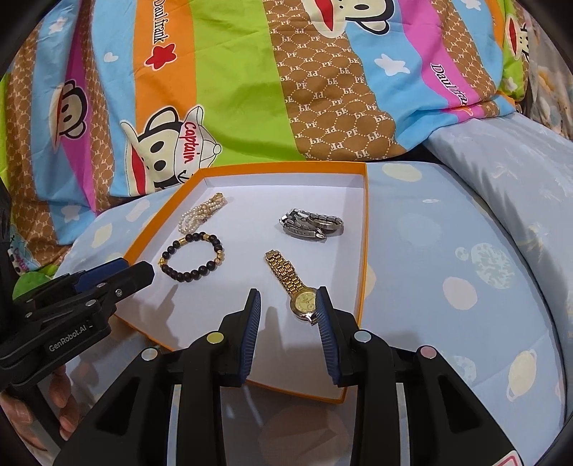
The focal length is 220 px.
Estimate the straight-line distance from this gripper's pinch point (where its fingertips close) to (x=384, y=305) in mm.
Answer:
63

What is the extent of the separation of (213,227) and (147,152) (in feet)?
0.79

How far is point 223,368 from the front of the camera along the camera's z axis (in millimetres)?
65

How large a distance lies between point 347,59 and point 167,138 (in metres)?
0.34

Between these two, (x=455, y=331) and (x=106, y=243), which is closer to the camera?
(x=455, y=331)

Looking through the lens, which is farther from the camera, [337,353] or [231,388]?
[231,388]

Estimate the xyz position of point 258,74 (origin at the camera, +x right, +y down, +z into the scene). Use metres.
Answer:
(-0.047, -0.270, 0.285)

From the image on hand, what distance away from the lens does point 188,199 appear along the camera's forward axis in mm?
253

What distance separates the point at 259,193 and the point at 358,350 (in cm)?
20.9

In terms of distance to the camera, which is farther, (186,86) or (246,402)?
(186,86)

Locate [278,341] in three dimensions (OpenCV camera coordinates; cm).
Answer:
(-0.6, 6.4, 13.1)

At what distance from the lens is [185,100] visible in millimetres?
305

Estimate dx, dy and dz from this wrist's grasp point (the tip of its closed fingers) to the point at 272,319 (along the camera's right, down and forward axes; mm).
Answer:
(-11, 16, 14)

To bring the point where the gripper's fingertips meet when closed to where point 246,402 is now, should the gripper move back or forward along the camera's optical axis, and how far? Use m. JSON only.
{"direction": "back", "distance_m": 0.025}

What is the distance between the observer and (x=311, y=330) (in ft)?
0.44

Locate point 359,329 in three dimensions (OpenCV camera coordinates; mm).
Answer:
(29, 36, 83)

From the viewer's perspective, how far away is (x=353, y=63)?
0.27 meters

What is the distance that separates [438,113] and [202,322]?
41.3 cm

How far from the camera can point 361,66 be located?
274 millimetres

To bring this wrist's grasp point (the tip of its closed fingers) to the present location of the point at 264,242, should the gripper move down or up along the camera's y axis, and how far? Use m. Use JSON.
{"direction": "up", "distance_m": 0.035}

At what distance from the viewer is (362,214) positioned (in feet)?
0.65

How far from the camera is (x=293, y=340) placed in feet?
0.43

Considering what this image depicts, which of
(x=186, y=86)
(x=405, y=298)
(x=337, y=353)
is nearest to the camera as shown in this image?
(x=337, y=353)

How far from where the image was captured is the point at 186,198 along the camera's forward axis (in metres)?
0.25

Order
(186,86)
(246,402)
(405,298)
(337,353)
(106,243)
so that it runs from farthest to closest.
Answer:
(186,86) > (106,243) > (405,298) > (246,402) > (337,353)

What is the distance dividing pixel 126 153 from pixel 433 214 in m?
0.52

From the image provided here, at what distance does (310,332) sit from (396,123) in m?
0.28
